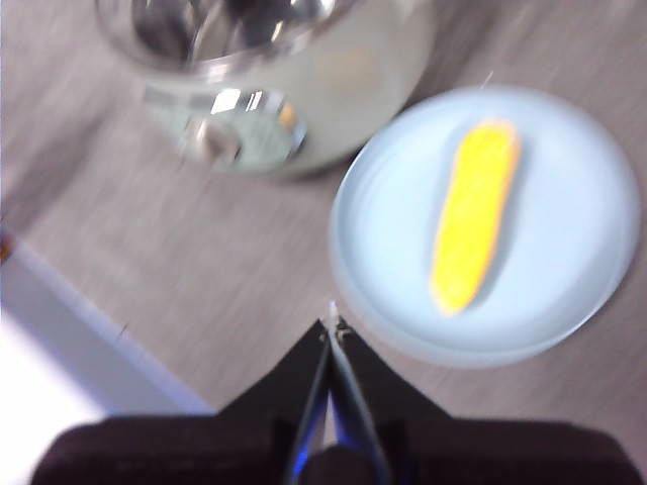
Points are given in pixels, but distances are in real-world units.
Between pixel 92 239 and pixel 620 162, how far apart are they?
45.4 centimetres

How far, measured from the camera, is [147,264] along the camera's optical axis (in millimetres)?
409

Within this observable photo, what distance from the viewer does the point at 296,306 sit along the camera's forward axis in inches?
14.02

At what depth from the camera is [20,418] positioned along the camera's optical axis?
38.0 centimetres

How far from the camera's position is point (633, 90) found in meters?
0.352

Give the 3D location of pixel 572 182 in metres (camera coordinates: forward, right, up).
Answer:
(0.330, 0.173, 0.042)

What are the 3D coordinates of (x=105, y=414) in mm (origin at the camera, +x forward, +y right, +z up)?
(361, -178, -137)

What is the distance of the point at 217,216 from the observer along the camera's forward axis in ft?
1.342

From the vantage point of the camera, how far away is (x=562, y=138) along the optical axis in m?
0.338

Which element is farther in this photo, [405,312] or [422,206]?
[422,206]

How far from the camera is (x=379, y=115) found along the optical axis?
355 mm

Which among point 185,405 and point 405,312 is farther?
point 185,405

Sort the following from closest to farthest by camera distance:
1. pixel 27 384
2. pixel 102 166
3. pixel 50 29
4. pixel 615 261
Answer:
pixel 615 261 < pixel 27 384 < pixel 102 166 < pixel 50 29

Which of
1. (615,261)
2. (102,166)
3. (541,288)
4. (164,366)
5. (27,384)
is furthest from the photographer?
(102,166)

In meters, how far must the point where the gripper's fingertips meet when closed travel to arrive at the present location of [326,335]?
0.019

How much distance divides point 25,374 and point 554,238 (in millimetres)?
444

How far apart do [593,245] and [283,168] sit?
23.1 centimetres

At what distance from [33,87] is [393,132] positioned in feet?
1.538

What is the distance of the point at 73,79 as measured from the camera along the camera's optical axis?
543mm

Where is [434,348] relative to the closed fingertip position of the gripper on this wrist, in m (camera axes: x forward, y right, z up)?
(0.167, 0.067, -0.045)

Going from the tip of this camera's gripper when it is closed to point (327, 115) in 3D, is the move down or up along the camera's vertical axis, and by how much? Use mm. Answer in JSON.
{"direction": "up", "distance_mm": 115}

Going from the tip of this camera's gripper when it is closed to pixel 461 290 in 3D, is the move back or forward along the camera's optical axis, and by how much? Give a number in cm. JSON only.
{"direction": "forward", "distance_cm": 16.4}

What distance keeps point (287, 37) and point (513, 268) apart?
21.3 cm

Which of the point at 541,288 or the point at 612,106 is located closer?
the point at 541,288

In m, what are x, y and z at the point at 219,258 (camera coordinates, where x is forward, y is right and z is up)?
(0.392, -0.097, -0.015)

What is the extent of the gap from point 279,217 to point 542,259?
208 mm

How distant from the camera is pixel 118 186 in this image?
0.456m
